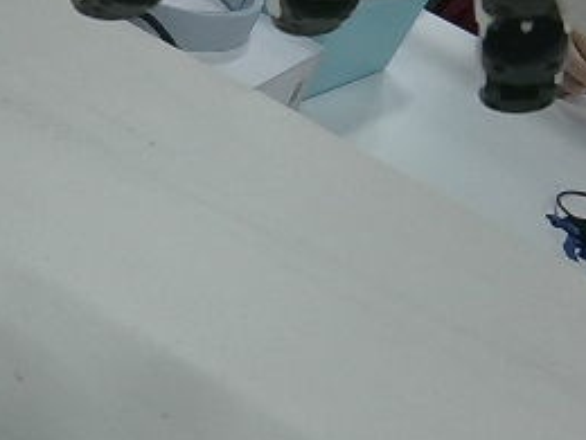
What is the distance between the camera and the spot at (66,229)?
432 mm
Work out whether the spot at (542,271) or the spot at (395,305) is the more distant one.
The spot at (542,271)
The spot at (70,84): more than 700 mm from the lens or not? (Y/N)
N
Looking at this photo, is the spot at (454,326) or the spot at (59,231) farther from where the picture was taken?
The spot at (454,326)
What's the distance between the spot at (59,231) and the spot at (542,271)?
286 mm
